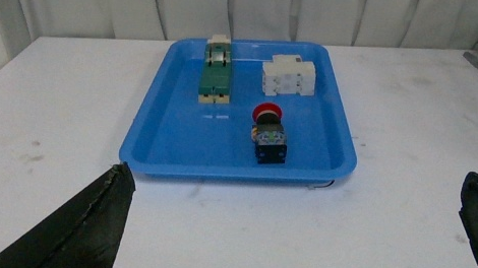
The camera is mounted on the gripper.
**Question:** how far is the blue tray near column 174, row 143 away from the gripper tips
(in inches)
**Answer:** About 16.9 inches

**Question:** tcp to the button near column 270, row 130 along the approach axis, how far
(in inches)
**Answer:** About 12.3 inches

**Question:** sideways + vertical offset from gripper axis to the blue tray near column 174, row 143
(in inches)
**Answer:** Left by 4.3 inches and down by 10.0 inches

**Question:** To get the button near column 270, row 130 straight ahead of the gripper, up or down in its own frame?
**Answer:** Down

